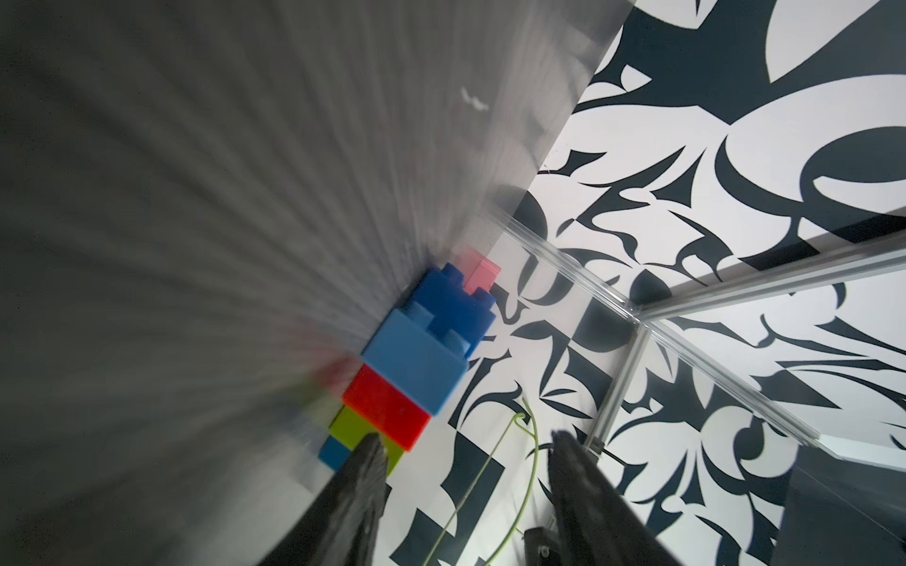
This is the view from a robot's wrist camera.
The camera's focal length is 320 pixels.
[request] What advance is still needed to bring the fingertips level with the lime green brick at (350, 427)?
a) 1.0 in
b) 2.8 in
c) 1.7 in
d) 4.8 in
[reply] a
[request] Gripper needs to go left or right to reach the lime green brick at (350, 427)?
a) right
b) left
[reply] b
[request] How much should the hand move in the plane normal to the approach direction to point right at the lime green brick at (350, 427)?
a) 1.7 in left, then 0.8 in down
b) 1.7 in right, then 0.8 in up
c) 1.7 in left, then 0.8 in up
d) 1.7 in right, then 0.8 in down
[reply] a
